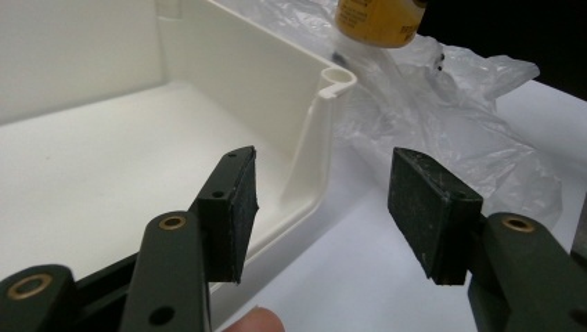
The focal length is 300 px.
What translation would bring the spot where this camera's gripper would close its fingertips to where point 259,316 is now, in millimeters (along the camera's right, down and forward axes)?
(-26, 63, 28)

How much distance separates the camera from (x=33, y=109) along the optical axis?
0.213m

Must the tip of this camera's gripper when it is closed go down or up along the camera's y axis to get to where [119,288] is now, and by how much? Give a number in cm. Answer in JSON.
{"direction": "down", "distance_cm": 1.9}

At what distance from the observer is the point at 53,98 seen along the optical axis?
0.217 m

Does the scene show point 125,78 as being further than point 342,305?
Yes

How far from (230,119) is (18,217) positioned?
0.144 m

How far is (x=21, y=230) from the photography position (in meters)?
0.154

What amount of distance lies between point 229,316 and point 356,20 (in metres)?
0.198

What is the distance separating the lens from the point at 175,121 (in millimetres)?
235

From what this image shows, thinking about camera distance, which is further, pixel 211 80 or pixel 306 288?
pixel 211 80

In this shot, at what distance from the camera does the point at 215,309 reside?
14.2 centimetres

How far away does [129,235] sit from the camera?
0.161m

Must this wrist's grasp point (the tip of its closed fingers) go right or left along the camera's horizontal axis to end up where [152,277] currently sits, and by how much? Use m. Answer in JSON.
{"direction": "left", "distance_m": 0.035}

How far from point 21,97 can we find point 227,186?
218mm

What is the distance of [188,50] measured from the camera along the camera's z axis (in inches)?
9.97

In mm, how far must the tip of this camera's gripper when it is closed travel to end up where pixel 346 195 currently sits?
98

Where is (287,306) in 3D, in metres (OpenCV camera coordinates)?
(-0.003, 0.069, 0.148)

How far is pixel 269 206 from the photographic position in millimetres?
189

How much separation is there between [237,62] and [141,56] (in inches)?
3.61

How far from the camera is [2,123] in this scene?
0.204 metres

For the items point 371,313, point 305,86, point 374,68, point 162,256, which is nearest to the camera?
point 162,256

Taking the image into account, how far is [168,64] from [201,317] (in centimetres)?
26.5

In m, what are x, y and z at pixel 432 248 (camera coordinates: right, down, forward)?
(0.036, 0.021, 0.077)

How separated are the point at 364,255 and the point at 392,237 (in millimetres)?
25

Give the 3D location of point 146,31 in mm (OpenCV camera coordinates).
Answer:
(-120, -110, 242)

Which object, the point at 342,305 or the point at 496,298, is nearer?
the point at 496,298

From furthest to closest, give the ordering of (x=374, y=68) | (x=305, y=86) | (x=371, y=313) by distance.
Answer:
(x=374, y=68) → (x=305, y=86) → (x=371, y=313)
